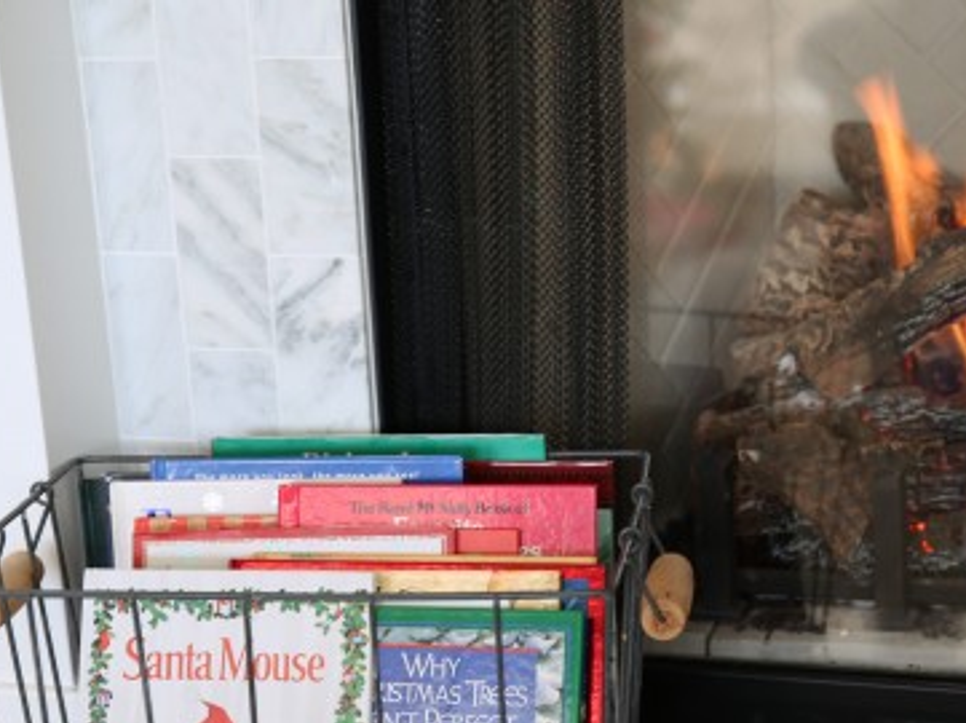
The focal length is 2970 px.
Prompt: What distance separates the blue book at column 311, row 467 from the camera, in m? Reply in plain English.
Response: The range from the camera to the blue book at column 311, row 467 is 2.09m.

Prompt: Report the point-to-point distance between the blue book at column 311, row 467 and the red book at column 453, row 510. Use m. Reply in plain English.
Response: The segment joining the blue book at column 311, row 467 and the red book at column 453, row 510 has a length of 0.11m.

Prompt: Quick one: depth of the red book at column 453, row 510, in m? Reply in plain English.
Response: In camera coordinates, the red book at column 453, row 510 has a depth of 2.06m.

